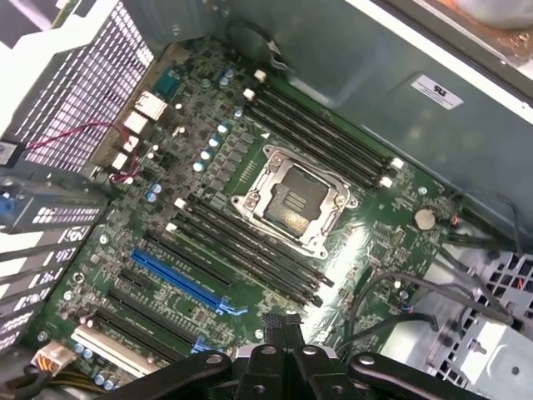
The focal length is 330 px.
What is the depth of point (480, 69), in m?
0.166
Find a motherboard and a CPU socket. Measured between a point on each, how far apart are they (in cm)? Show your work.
Motherboard: pixel (261, 206), depth ≈ 29.9 cm
CPU socket: pixel (295, 203), depth ≈ 30.7 cm
Offset across the image ≈ 3.1 cm
Depth offset = 30.7 − 29.9 = 0.8 cm
Distance = √(offset across the image² + depth offset²) = √(3.1² + 0.8²) = 3.2 cm
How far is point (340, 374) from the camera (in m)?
0.090
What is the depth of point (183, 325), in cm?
30.0
